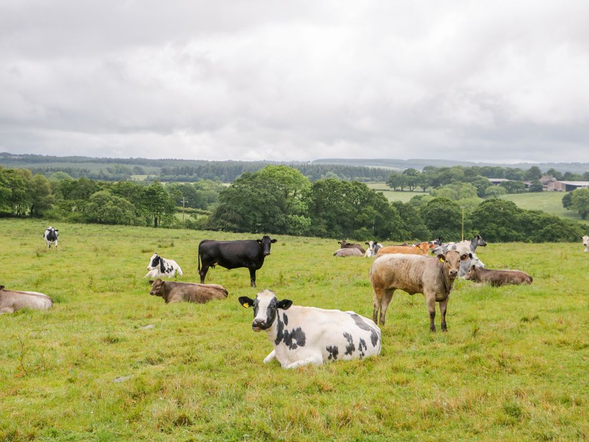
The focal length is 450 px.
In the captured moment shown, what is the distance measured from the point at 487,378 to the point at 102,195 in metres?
68.7

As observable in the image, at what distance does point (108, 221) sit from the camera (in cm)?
6450

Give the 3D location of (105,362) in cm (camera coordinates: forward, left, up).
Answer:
(929, 389, -291)

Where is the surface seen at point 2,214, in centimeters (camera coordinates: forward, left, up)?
(6744, 4365, 95)

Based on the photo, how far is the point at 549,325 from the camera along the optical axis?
10742 mm

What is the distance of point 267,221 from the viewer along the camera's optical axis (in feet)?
228

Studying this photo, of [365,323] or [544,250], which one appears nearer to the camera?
[365,323]

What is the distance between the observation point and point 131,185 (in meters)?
76.5

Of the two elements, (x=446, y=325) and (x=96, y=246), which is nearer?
(x=446, y=325)

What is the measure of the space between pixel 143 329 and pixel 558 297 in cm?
1254

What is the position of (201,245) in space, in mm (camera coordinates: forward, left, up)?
(19938, 4088, -1079)

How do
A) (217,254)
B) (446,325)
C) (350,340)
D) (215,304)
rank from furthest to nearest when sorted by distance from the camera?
(217,254) → (215,304) → (446,325) → (350,340)

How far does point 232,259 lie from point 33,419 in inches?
525

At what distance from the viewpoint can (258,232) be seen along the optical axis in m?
70.4

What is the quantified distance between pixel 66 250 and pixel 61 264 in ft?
22.6

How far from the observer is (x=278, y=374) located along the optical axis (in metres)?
8.21

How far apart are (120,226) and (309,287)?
45.9 m

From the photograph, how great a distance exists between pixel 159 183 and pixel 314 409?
74275 millimetres

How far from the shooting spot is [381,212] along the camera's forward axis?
78.2m

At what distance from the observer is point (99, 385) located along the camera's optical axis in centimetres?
774

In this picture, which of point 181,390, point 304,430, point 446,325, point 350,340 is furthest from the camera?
point 446,325

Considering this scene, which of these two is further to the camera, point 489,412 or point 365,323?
point 365,323

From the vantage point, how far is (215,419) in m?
6.23
